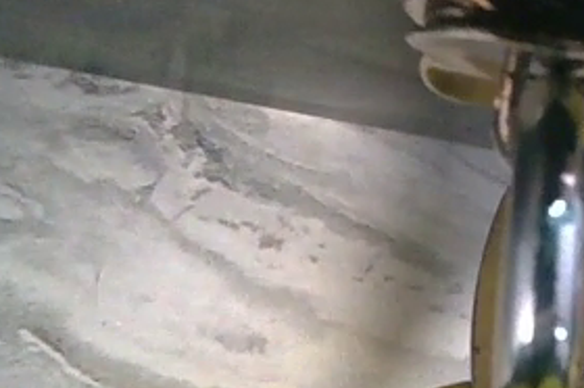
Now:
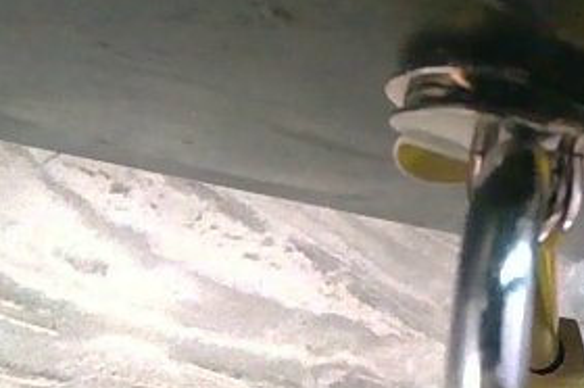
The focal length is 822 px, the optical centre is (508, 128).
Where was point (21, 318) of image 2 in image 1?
out of view
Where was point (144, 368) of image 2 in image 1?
out of view
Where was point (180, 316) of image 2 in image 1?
out of view
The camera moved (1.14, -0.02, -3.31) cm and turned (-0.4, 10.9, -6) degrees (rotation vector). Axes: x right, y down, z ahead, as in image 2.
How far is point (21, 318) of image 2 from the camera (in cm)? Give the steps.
In image 1: out of view, so can't triangulate
Depth by eye: about 11.6 cm
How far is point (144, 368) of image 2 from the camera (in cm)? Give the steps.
In image 1: out of view, so can't triangulate
Depth by eye: about 13.1 cm
